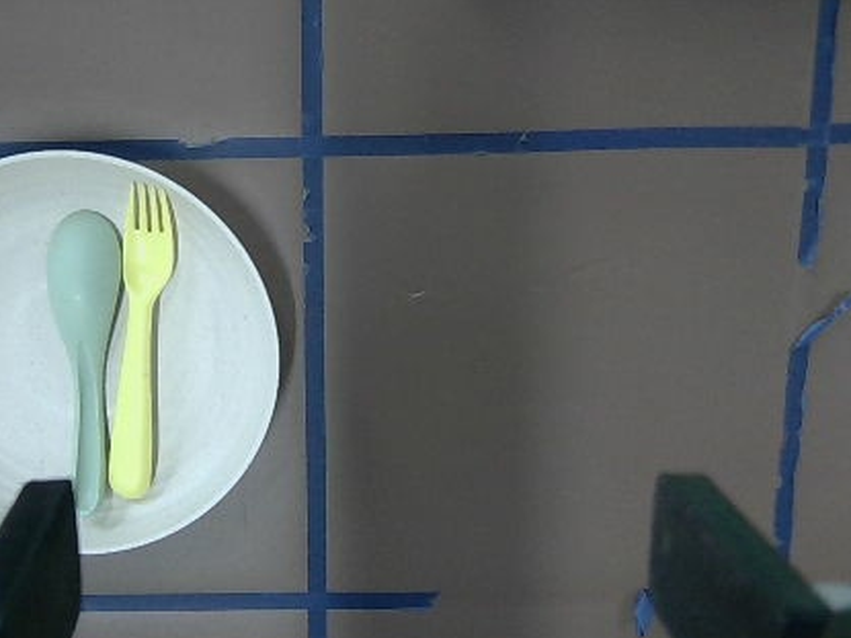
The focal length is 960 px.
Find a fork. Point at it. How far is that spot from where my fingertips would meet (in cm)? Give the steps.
Where the fingertips would meet: pixel (362, 504), depth ≈ 15.9 cm
Fork: pixel (150, 228), depth ≈ 45.9 cm
Forward = object depth − fingertip depth = 45.9 − 15.9 = 30.0 cm
Right of the fingertips ≈ -8.0 cm
Down from the fingertips ≈ -5.9 cm
Distance = √(forward² + right² + down²) = √(30.0² + (-8.0)² + (-5.9)²) = 31.6 cm
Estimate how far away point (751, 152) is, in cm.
45.5
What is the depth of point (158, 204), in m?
0.46
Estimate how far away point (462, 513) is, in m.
0.49
